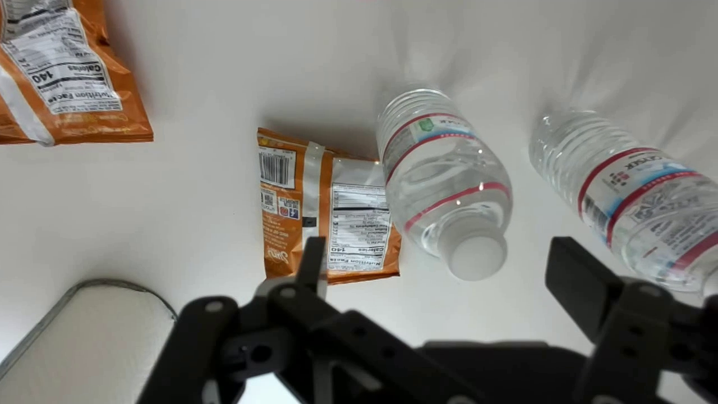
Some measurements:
> Which side of the bottle at x=639, y=197, left or right from the camera's view, can a gripper come in from sideways with no risk of bumping the white cap at x=472, y=242?
right
> Which of the two gets the smaller horizontal pixel coordinate, the white cap at x=472, y=242 or the bottle at x=639, y=197?
the white cap
